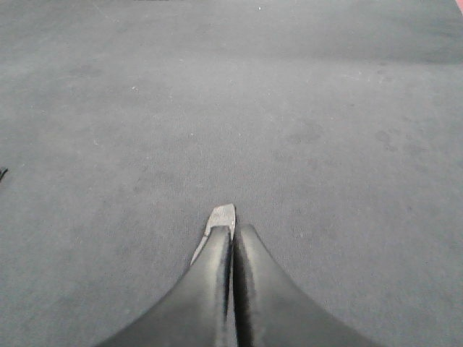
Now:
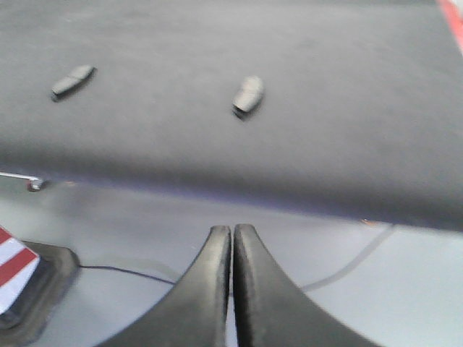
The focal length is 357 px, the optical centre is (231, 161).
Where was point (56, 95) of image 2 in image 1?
out of view
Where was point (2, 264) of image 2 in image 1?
out of view
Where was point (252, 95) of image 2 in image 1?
hidden
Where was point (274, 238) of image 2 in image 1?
hidden
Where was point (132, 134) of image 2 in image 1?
[21, 319]
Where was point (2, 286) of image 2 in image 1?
out of view
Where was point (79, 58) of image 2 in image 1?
out of view
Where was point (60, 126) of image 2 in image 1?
out of view
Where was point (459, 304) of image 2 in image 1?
out of view
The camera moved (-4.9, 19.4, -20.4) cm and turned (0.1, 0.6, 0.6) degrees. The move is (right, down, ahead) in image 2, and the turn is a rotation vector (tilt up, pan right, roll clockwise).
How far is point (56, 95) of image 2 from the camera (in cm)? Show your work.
Same point in image 1: out of view, so can't triangulate
Estimated depth ~ 61.7 cm
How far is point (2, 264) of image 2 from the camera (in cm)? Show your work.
Same point in image 1: out of view, so can't triangulate
Estimated depth ~ 103.6 cm
